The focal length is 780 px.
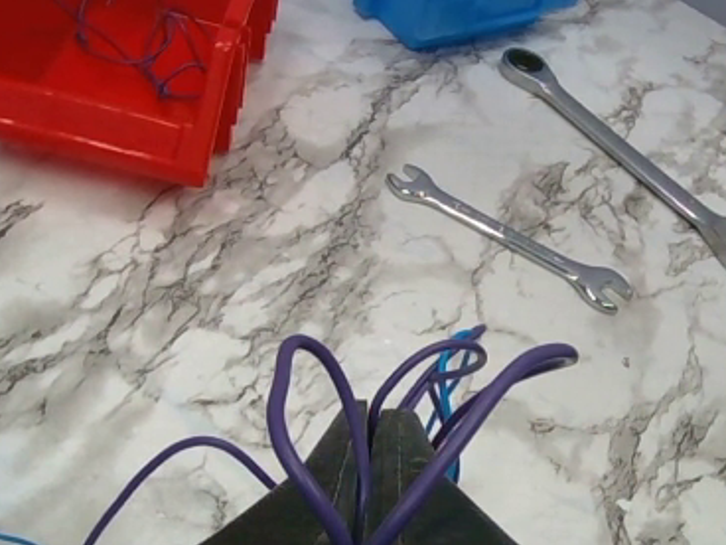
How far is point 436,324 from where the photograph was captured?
38.2cm

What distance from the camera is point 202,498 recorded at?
0.985ft

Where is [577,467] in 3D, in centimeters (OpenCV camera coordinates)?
(9.8, 8.9, 34.3)

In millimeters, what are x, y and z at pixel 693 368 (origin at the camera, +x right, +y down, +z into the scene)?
(176, 51, 397)

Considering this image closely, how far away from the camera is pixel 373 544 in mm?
82

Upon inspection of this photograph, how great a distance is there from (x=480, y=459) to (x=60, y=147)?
241 mm

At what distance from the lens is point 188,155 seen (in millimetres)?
371

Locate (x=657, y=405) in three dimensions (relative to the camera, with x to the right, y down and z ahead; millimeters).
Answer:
(148, 67, 376)

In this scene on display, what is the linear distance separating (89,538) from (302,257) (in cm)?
16.8

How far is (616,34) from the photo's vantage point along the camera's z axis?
61.6 cm

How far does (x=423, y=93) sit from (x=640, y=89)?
7.00 inches

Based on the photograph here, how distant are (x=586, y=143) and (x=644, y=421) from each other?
0.213 m

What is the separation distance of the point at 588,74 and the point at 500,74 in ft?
0.251

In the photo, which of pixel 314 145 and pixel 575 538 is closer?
pixel 575 538

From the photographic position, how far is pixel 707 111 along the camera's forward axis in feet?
1.868

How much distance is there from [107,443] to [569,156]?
33.1 cm

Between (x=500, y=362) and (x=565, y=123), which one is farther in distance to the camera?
(x=565, y=123)

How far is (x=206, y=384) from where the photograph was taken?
1.098 feet

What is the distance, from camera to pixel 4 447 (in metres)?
0.300

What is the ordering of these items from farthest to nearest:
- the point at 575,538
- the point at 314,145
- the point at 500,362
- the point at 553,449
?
the point at 314,145
the point at 500,362
the point at 553,449
the point at 575,538

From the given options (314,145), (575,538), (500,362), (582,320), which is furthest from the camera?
(314,145)

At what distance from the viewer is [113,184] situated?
15.77 inches

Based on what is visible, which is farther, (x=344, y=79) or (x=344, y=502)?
(x=344, y=79)
